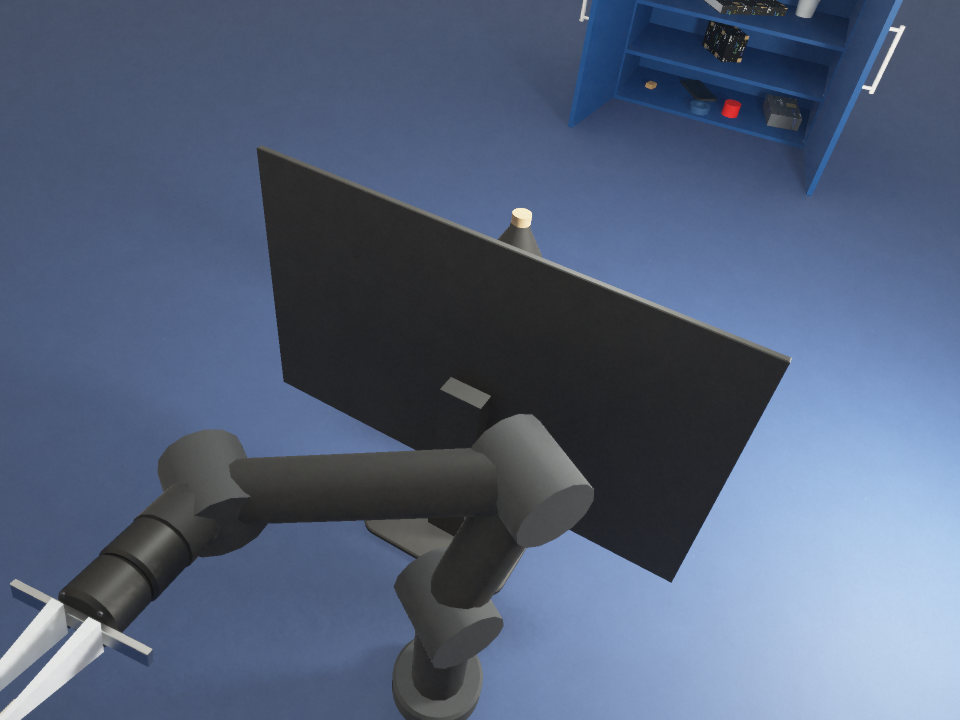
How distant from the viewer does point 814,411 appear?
1.299 metres

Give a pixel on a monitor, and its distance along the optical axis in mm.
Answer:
(504, 352), 803 mm

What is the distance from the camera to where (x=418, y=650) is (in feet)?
2.555

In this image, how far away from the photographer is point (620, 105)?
7.167 feet

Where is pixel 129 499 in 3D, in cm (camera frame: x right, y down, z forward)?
(-49.3, 19.6, 102.5)

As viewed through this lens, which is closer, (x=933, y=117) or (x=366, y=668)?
(x=366, y=668)

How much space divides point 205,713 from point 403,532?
323 mm

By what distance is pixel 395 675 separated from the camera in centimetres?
85.0

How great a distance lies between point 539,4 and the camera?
2.797m

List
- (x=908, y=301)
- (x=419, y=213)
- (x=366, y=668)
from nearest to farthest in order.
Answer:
(x=419, y=213), (x=366, y=668), (x=908, y=301)

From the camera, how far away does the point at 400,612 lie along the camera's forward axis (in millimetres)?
944

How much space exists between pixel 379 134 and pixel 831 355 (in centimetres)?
120.4

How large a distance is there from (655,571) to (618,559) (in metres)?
0.149

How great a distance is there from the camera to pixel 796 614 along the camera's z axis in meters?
1.000

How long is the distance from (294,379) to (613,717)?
610 millimetres

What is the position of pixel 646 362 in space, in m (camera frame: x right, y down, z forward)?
(0.163, 0.002, 0.714)

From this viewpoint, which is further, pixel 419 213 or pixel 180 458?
pixel 419 213

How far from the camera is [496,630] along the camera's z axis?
73.7cm
